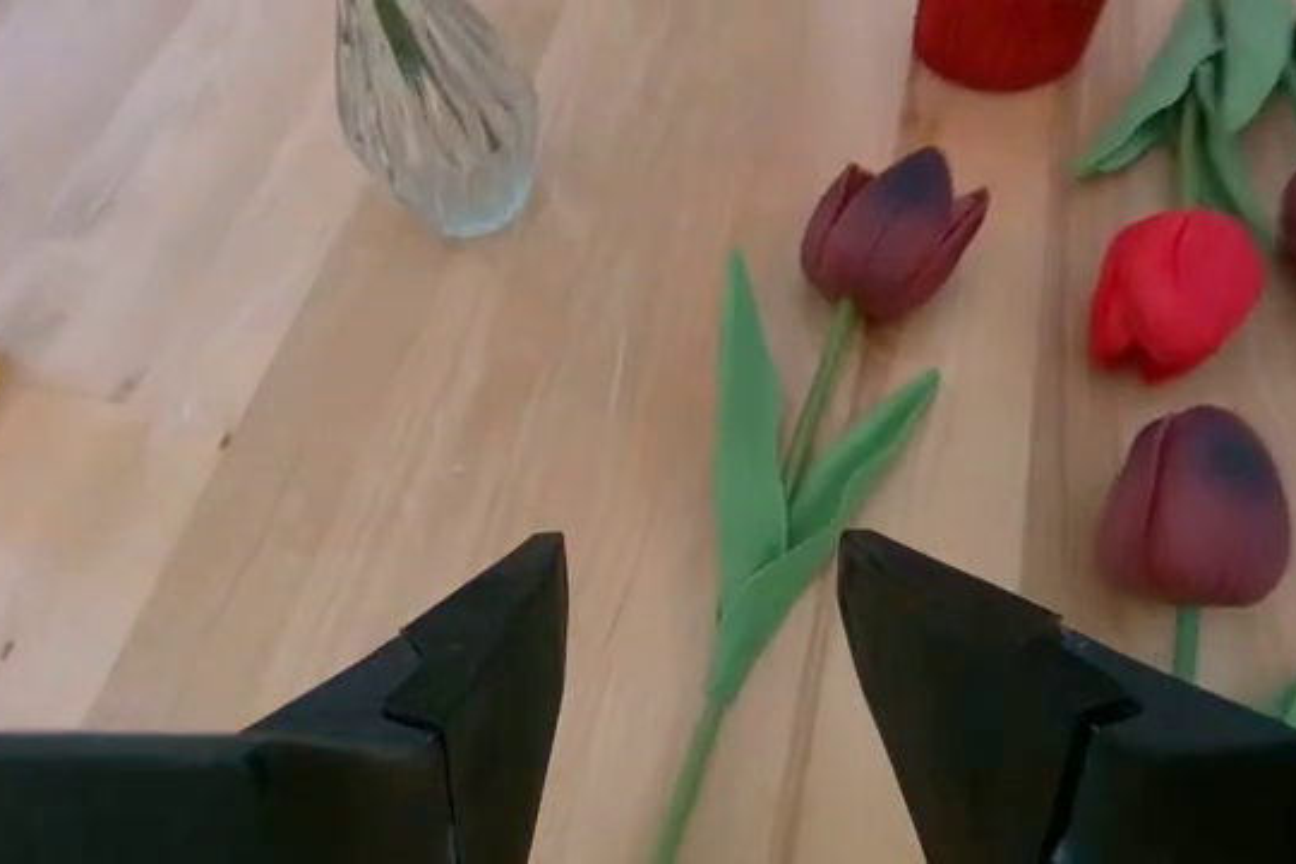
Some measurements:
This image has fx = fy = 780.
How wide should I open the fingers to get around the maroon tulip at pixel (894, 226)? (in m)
0.048 m
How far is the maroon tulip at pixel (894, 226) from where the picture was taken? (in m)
0.211 m
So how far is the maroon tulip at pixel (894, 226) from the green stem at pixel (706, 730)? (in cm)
14.1 cm
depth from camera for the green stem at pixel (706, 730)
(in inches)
7.4 in
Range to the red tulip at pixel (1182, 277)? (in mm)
192 mm
